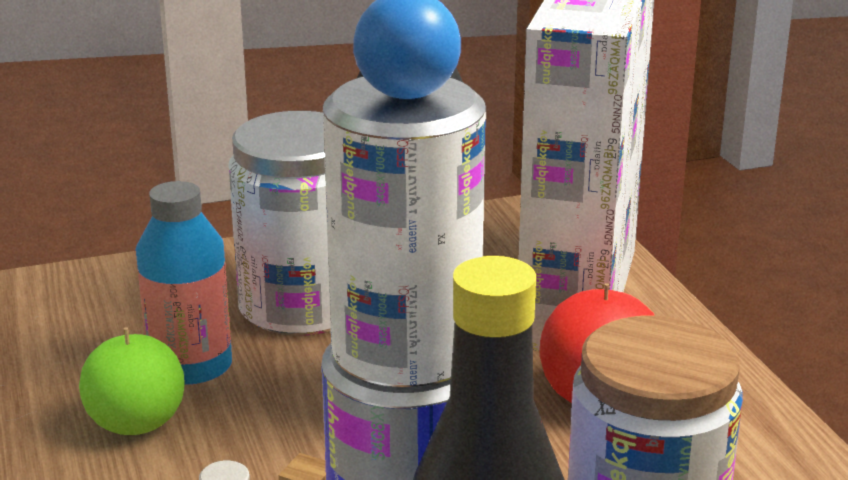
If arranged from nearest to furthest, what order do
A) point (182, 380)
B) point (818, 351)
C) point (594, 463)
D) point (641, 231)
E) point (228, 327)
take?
point (594, 463) → point (182, 380) → point (228, 327) → point (641, 231) → point (818, 351)

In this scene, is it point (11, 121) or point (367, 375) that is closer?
point (367, 375)

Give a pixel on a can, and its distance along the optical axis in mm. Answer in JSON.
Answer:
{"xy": [400, 226], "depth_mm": 549}

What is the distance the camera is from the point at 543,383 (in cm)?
85.8

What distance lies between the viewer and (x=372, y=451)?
1.962 feet

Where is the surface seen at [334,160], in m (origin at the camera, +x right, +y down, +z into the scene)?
(-0.036, -0.032, 0.552)

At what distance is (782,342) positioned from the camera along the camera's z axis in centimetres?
264.1

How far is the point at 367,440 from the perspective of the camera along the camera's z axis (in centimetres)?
59.6

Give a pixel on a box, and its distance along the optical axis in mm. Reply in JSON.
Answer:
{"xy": [582, 146], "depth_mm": 820}

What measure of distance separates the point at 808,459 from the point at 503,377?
1.152 ft

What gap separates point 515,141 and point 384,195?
276.1 cm

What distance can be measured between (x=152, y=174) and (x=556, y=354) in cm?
264.5

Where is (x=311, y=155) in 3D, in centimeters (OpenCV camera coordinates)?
(-6.9, -5.2, 85.2)

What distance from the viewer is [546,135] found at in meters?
0.823

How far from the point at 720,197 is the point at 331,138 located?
2.768 meters

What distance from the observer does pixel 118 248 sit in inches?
117.72

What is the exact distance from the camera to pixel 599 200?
833 mm

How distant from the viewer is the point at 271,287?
2.916 feet

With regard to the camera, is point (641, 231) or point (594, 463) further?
point (641, 231)
